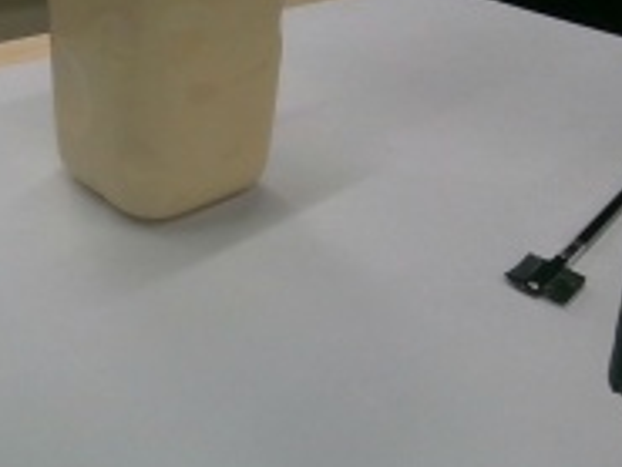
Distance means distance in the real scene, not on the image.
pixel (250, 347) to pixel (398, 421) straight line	2.2 inches
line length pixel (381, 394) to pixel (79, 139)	6.6 inches
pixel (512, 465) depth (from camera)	9.1 inches
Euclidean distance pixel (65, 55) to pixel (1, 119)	4.3 inches
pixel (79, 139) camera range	12.2 inches
